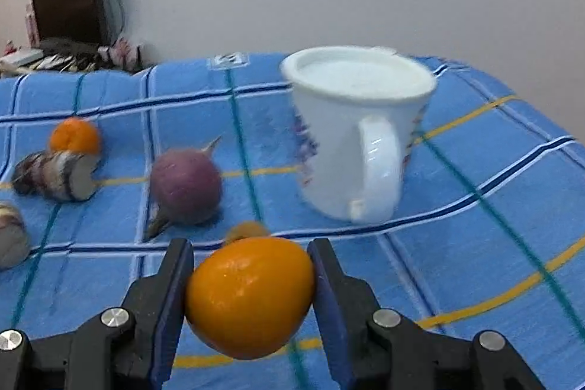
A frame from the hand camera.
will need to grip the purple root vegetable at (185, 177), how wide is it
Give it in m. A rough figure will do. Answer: 0.05
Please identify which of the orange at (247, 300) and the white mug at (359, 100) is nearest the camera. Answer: orange
